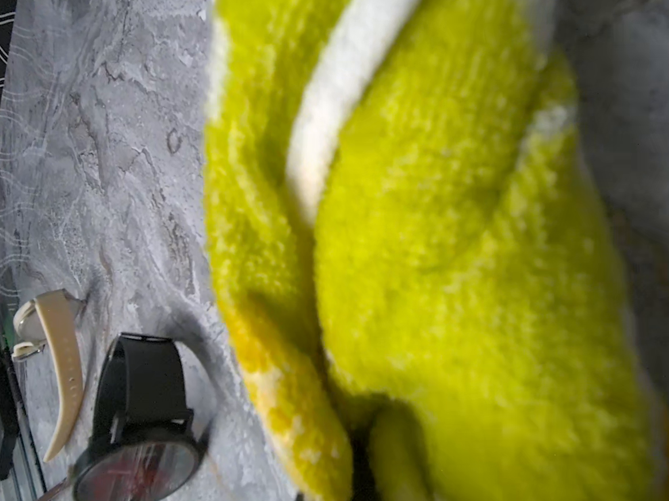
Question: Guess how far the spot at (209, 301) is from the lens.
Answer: approx. 6.1 inches

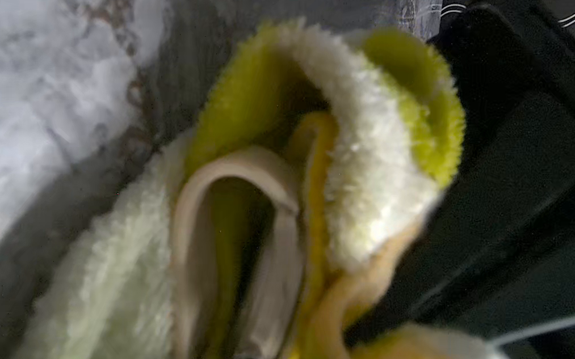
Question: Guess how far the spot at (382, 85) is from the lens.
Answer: approx. 2.6 inches

